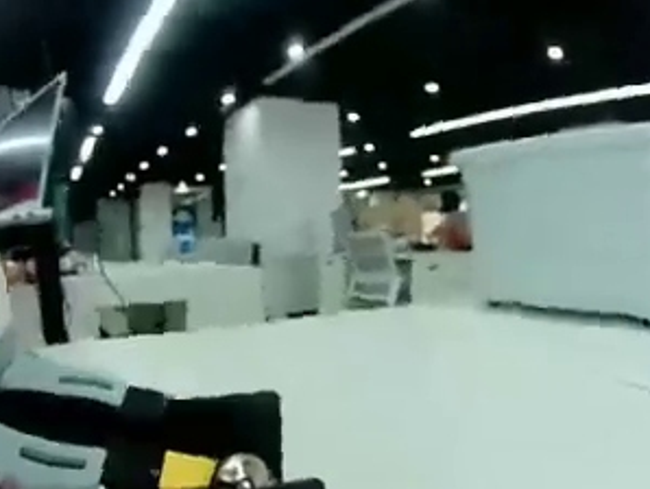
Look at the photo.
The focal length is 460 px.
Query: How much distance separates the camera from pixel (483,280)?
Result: 78.0 centimetres
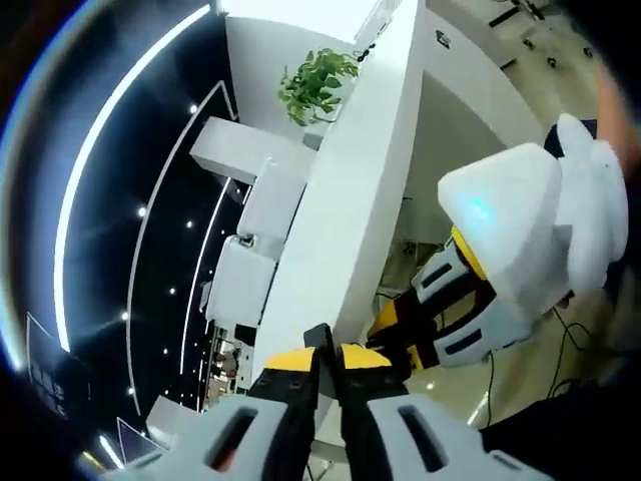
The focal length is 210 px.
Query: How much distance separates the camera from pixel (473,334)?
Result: 9.5 centimetres
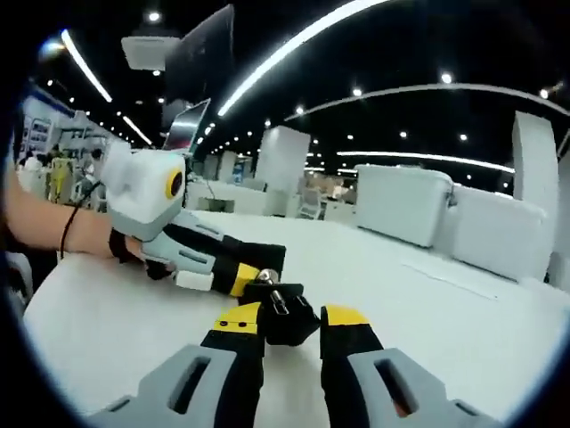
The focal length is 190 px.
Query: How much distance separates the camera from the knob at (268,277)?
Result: 15.5 centimetres
